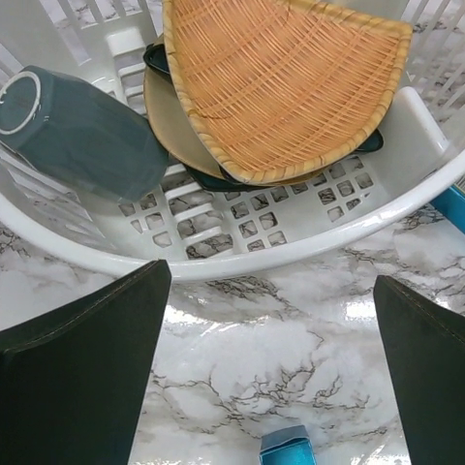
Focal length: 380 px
Operator: Compute the lateral displacement of the grey-blue cup at pixel (81, 138) from the center of the fingertips. Report lengths in centimeters.
Robot: Left by 14cm
Operator: whats the distance to the orange woven wedge at pixel (286, 82) from the gripper fingers
Report lengths in centimeters.
Robot: 26cm
Operator: What side-to-side motion aligns the claw with the white slotted plastic basket at pixel (176, 227)? Report lengths in centimeters.
Robot: Left by 10cm
Operator: how far ahead along the gripper direction is the grey-blue cup at pixel (81, 138)
Report lengths in centimeters.
Robot: 14cm
Operator: In the direction the fingers point, how far is the white slotted plastic basket at pixel (176, 227) ahead of the jaws? Report lengths in centimeters.
Robot: 16cm
